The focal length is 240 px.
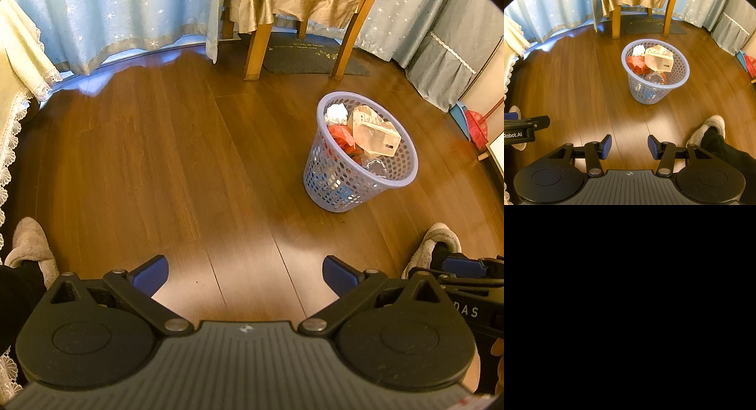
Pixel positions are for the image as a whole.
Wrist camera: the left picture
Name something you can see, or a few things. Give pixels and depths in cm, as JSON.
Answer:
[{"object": "wooden floor", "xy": [164, 151], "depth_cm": 56.7}]

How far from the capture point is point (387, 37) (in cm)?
94.0

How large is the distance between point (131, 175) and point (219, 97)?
0.361 metres

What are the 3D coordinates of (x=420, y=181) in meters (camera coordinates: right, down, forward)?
(0.632, -0.073, 0.695)

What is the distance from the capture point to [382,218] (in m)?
0.591

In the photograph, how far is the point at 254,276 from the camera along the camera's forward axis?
46.4 centimetres

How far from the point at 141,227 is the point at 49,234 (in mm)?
260

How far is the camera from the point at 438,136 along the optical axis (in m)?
0.870

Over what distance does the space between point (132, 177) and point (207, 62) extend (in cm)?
53.7

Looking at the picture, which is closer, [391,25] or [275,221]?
[275,221]

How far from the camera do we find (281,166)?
0.595 meters

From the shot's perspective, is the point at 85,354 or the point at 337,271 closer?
the point at 85,354

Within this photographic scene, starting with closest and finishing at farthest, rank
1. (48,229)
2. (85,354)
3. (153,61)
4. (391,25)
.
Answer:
(85,354), (48,229), (153,61), (391,25)

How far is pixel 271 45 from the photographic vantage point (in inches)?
35.07

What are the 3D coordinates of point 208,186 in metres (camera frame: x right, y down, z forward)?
(-0.088, -0.035, 0.540)

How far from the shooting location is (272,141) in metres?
0.628

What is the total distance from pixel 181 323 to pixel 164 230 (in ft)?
1.466

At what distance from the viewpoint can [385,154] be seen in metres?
0.412
